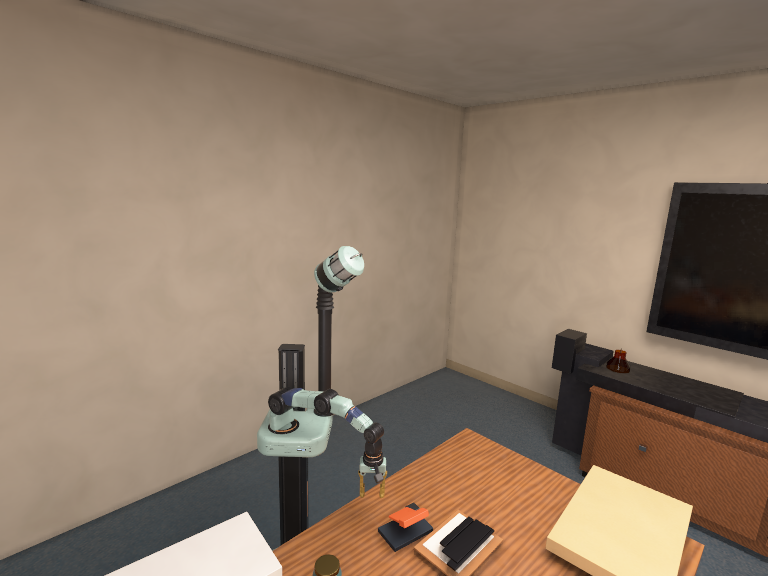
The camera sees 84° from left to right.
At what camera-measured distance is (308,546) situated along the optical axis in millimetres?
1349

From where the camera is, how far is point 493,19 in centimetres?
200.1

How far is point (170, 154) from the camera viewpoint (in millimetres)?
2345

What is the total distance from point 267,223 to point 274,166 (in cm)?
37.8

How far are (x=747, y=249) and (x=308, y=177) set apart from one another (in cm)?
288.1

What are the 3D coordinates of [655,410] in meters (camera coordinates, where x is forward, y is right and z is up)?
(2.543, 1.634, -0.737)

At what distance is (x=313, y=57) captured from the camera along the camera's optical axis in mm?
2691

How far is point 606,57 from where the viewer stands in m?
2.485

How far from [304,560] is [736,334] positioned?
2.954 metres

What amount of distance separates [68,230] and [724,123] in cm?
391.3

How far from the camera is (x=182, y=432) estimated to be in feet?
8.835

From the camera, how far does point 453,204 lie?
4250mm

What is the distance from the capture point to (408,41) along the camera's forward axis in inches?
92.08

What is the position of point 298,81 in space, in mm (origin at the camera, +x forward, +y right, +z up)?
(2807, -568, 1372)

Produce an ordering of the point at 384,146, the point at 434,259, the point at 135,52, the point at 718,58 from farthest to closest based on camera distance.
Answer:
the point at 434,259 > the point at 384,146 > the point at 718,58 > the point at 135,52

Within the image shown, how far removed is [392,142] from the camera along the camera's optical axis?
3506 millimetres

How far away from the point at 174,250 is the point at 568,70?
2.729 m

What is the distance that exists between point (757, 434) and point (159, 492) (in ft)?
11.371

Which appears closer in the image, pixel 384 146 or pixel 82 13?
pixel 82 13

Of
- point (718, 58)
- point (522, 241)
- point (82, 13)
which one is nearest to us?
point (82, 13)

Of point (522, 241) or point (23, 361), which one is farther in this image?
point (522, 241)

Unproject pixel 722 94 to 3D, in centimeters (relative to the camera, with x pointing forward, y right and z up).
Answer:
(273.9, 219.4, 125.4)
